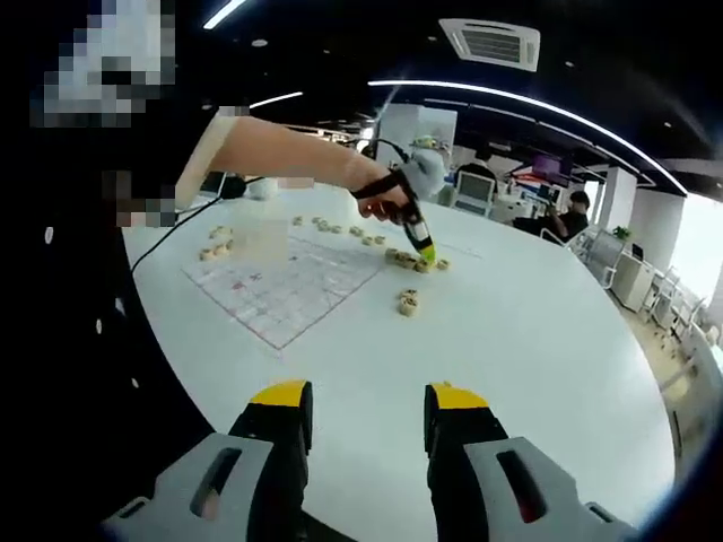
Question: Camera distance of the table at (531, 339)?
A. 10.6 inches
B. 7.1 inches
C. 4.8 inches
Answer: A

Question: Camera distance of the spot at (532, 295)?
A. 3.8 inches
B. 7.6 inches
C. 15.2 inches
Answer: C

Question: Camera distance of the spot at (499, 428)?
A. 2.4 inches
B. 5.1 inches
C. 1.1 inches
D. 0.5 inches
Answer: A

